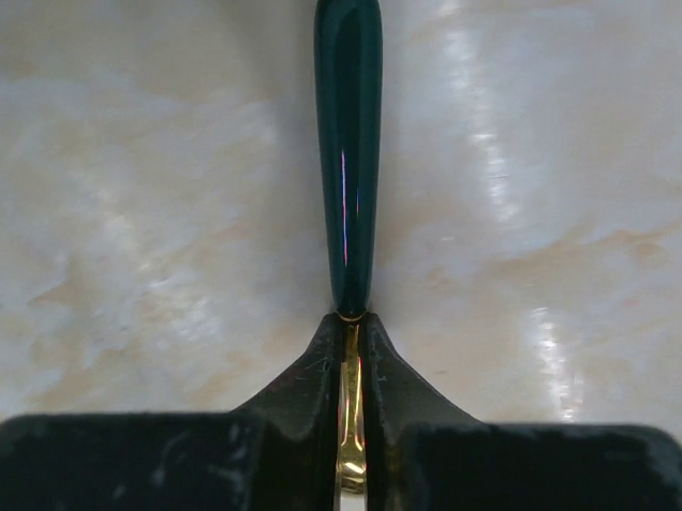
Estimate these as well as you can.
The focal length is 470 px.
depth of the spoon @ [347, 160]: 11.9 centimeters
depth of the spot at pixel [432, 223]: 13.5 centimeters
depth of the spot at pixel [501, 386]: 16.4 centimeters
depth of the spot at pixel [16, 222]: 13.8 centimeters
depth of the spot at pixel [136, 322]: 15.4 centimeters
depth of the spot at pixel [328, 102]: 11.4 centimeters
